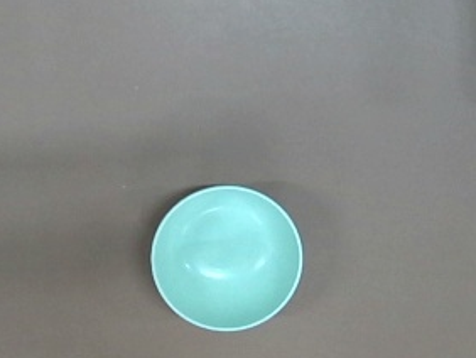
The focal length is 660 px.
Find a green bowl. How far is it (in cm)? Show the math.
Pixel: (225, 257)
Opposite edges: (151, 258), (301, 258)
Size in the image = 301 - 151 = 150 px
Real size ≈ 13.8 cm
Distance from the camera = focal length · real size / size in the image = 660 · 13.8 / 150 = 60.7 cm
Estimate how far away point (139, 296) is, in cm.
64.7
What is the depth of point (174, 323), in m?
0.650
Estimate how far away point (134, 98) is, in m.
0.617
